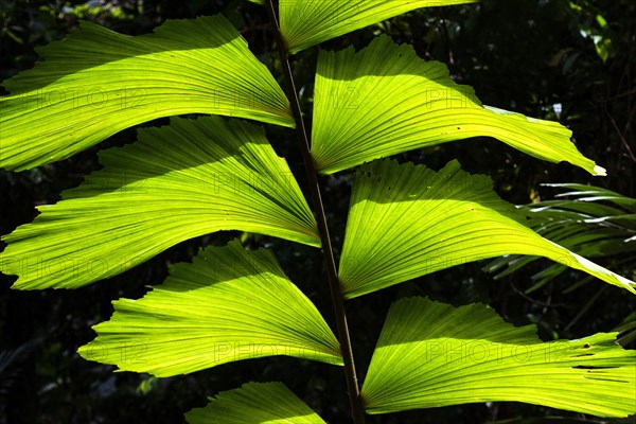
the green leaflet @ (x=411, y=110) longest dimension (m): 0.30
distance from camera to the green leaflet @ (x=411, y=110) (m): 1.26
